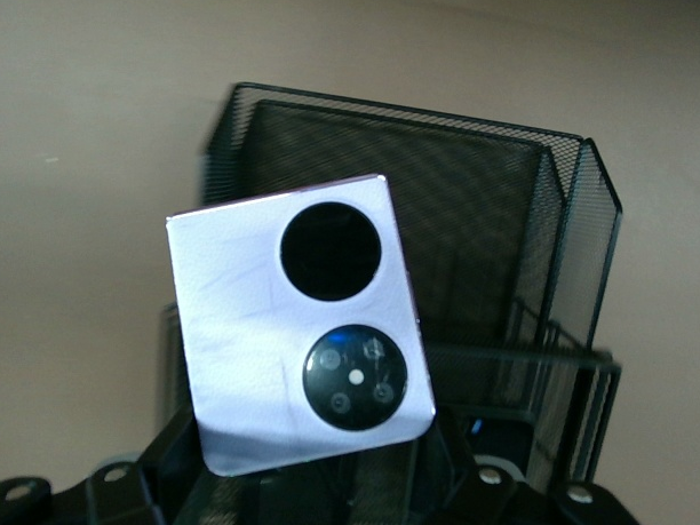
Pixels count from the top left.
Question: how far away is the spot at pixel [516, 183] from the camera in this shot
Answer: 37.8 cm.

Question: how far away is the spot at pixel [34, 246] from the camera in this shot
Answer: 36.9 cm.

Question: how far away is the spot at pixel [491, 201] from the camera in this shot
Answer: 37.9 cm.

Question: how far away is the spot at pixel [690, 119] from the camera in this shot
Answer: 37.6 cm.

Question: how far away is the spot at pixel [259, 498] from the camera in this shot
Answer: 26.6 cm.

Question: how far away is the spot at pixel [676, 187] from the camera in this shot
Answer: 38.6 cm.

Question: Determine the distance from the spot at pixel [690, 119] to the spot at pixel [591, 112].
Answer: 8.8 cm.

